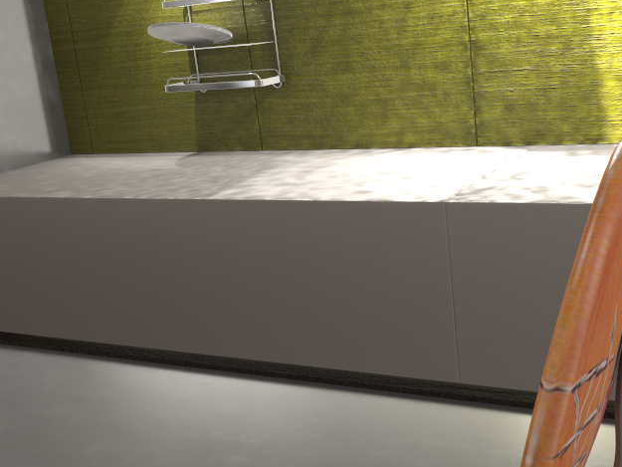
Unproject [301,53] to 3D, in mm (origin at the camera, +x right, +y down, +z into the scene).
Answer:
(-21, -390, 1911)

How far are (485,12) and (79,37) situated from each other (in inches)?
41.6

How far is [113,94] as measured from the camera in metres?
2.21

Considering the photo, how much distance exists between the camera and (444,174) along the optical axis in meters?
1.53

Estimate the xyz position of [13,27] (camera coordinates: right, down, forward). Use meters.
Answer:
(-0.72, -0.50, 2.17)

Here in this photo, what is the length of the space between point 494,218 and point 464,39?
1.84 feet

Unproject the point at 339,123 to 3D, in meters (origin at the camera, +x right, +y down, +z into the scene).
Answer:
(0.06, -0.24, 1.91)

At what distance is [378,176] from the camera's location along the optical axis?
158cm

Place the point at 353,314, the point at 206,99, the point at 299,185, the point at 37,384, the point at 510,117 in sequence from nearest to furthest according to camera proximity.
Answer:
the point at 37,384
the point at 353,314
the point at 299,185
the point at 510,117
the point at 206,99

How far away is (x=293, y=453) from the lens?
0.53m

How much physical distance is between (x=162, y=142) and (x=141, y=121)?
0.25 feet

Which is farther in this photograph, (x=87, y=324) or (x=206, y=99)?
(x=206, y=99)

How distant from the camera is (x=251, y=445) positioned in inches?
21.6

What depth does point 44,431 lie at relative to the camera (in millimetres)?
607

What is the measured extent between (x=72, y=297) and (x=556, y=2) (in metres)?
1.10

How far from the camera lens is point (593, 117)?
1.63 meters

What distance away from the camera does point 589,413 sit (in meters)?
0.31

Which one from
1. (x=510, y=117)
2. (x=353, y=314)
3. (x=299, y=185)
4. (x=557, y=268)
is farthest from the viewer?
(x=510, y=117)

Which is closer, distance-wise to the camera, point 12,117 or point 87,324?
point 87,324

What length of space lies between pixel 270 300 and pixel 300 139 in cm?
54

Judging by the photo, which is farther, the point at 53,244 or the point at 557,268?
the point at 53,244

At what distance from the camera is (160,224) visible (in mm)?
1623

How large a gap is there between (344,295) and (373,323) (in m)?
0.07
